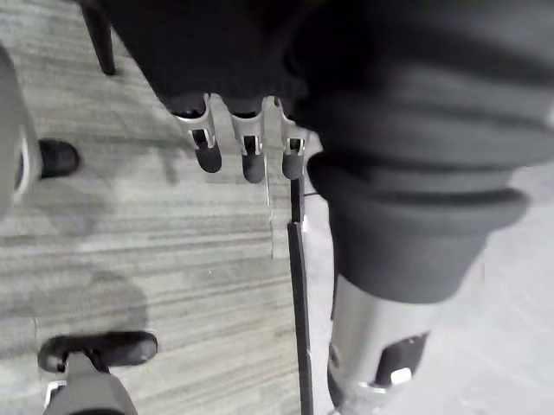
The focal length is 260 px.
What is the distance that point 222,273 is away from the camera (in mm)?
637

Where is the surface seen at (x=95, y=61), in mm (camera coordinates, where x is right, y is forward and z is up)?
(-366, 502, 298)

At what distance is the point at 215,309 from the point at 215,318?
2.1 centimetres

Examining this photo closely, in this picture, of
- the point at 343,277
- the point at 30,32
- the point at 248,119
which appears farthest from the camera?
the point at 30,32

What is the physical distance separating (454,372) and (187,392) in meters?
0.541

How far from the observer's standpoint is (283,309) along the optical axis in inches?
28.78

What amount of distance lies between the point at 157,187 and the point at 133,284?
206 millimetres

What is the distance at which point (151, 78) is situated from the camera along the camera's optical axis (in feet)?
0.288

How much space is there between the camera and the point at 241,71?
2.67 inches

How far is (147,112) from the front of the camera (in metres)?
0.550

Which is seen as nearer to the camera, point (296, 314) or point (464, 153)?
point (464, 153)

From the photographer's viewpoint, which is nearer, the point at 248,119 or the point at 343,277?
the point at 343,277

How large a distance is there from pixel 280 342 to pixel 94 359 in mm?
424

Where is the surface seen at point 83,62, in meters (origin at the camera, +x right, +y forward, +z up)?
(-0.382, 0.492, 0.292)

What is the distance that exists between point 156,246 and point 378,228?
1.941ft

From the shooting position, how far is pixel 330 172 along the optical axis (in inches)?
2.24

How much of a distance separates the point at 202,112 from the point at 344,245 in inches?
4.08

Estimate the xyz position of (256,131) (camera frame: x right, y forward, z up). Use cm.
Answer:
(-1.7, 15.6, 5.0)

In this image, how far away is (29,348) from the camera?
45.4cm

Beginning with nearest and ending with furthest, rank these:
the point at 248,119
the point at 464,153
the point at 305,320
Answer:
the point at 464,153, the point at 248,119, the point at 305,320

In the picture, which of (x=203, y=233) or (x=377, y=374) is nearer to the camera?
(x=377, y=374)

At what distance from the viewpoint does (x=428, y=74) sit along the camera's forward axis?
4.1cm

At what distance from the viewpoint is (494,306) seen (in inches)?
13.70
